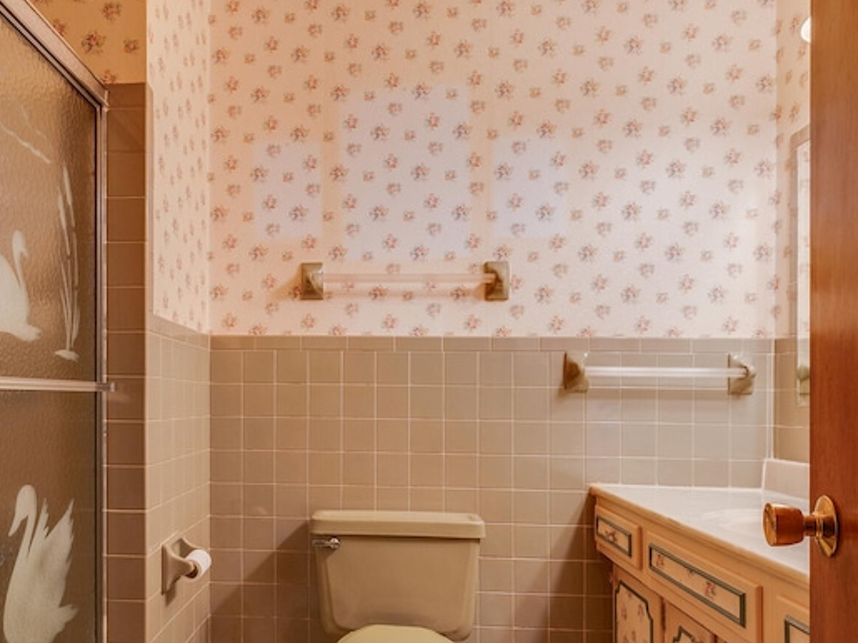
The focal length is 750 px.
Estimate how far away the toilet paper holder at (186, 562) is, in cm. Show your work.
Edge pixels: (173, 539), (172, 591)
Real span ≈ 14.3 cm
Span in the image = sqrt((173 - 172)^2 + (591 - 539)^2) = 52 px
Depth = focal length * real span / span in the image = 750 * 14.3 / 52 = 206.2 cm
